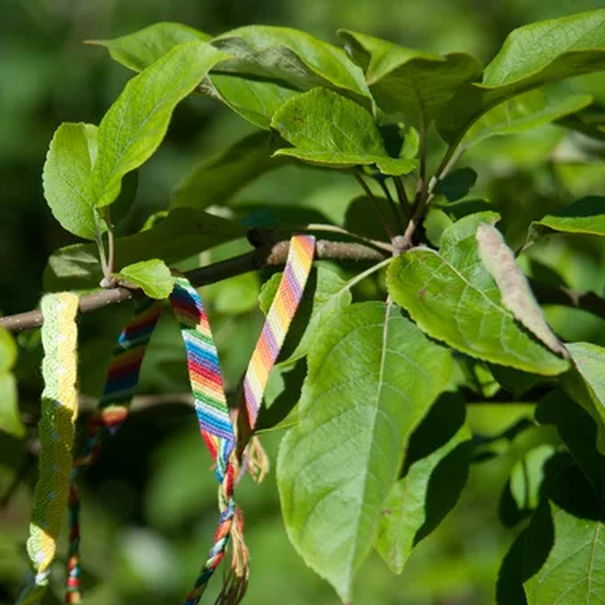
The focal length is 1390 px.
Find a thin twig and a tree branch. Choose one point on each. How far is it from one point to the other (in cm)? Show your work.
Thin twig: at (375, 204), depth ~ 45.4 cm
Tree branch: at (120, 293), depth ~ 41.7 cm
Gap across the image ~ 8.6 cm
Depth gap = 45.4 - 41.7 = 3.7 cm
Total distance = sqrt(gap across the image**2 + depth gap**2) = sqrt(8.6**2 + 3.7**2) = 9.4 cm
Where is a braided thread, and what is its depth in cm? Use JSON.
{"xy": [108, 421], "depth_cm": 46.7}
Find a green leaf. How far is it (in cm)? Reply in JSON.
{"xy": [354, 434], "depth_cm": 37.4}
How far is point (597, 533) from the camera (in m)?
0.441
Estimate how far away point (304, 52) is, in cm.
43.0
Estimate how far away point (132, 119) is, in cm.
40.9
